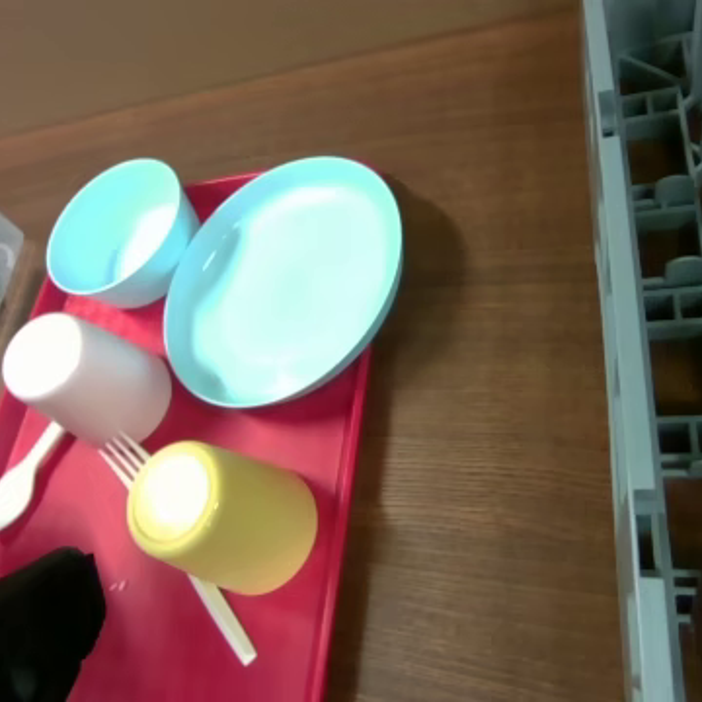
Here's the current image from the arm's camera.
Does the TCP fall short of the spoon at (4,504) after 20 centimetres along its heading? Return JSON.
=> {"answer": true}
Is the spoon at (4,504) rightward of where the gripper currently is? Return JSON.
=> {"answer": false}
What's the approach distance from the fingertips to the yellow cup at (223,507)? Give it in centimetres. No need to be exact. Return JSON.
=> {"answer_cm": 16}
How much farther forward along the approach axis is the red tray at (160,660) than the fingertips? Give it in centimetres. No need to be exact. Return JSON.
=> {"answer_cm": 18}
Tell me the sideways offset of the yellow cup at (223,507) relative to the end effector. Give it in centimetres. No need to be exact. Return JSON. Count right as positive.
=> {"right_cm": -8}
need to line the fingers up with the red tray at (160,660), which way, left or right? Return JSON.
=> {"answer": "left"}
